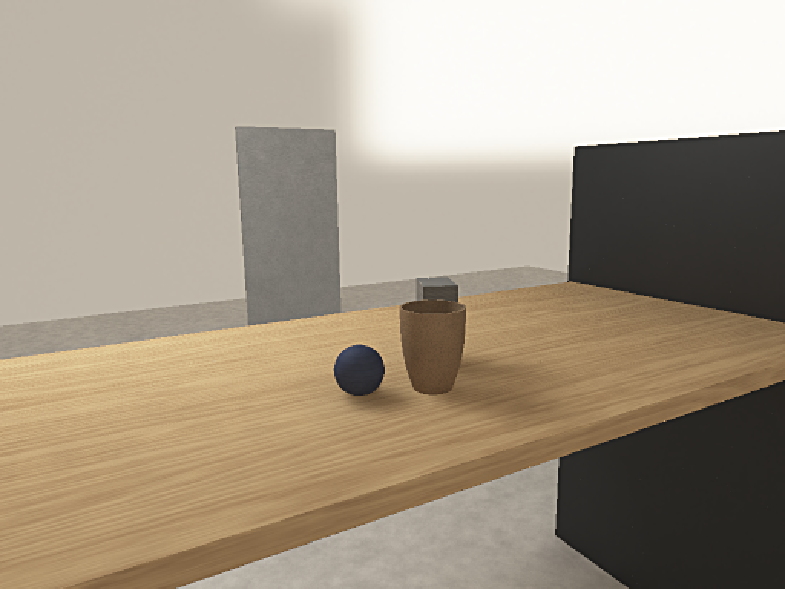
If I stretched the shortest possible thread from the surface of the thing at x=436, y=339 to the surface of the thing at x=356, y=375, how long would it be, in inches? 1.1
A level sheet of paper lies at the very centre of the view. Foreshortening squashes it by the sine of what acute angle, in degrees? 11
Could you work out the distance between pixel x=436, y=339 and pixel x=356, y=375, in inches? 4.3
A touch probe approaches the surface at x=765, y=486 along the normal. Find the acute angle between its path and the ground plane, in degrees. 0
